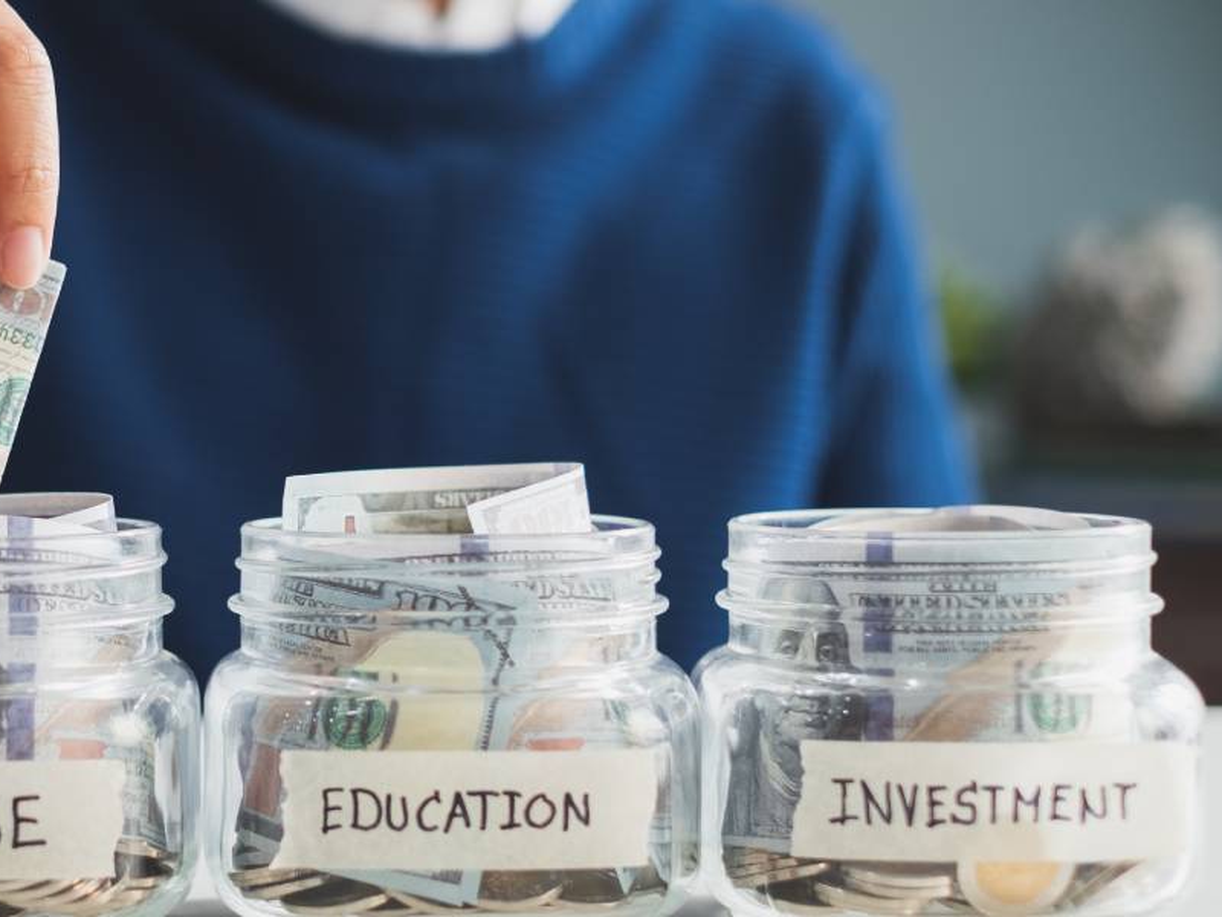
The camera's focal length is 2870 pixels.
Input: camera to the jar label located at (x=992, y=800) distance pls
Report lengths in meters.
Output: Approximately 0.580 meters.
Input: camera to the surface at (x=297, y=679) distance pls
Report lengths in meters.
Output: Approximately 0.608 meters.
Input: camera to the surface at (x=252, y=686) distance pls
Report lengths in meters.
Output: Approximately 0.615 meters.
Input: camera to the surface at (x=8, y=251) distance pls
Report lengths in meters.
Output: Approximately 0.631 meters.
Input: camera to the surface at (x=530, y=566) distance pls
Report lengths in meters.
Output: Approximately 0.595 meters.
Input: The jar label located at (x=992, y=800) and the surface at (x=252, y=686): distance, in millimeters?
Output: It comes to 154 millimeters.
